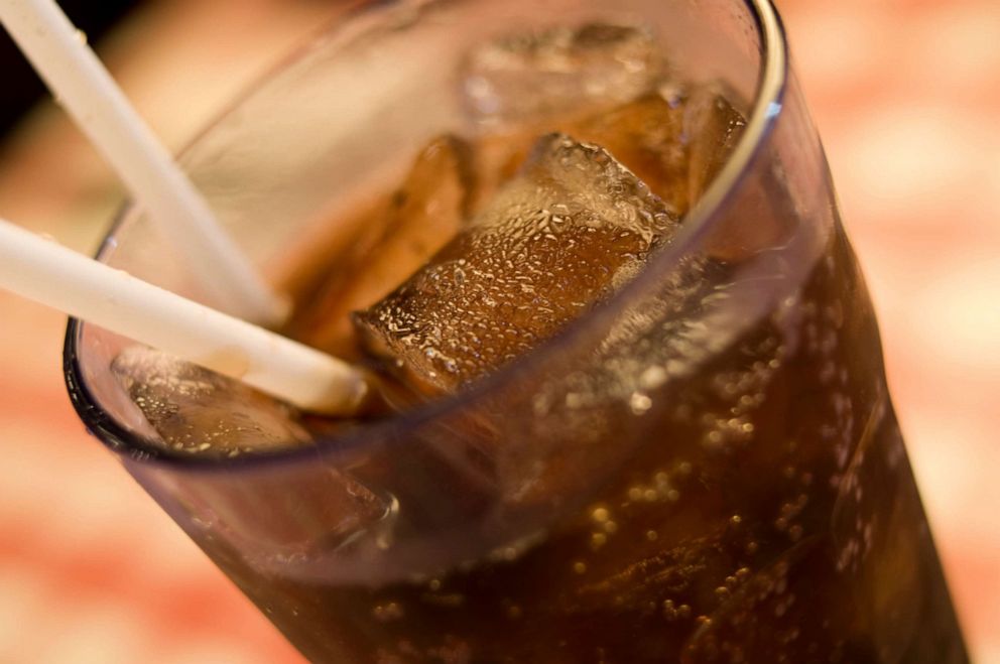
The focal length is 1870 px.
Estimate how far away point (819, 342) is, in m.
0.17
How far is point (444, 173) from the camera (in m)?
0.23
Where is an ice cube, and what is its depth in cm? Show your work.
Pixel: (521, 267)
Opposite edges: (394, 361), (642, 182)
Apparent span = √((642 - 394)² + (361 - 182)²) = 306 px
Actual span ≈ 3.0 cm
Depth = focal length · actual span / apparent span = 1870 · 3.0 / 306 = 18.3 cm
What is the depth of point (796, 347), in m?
0.17
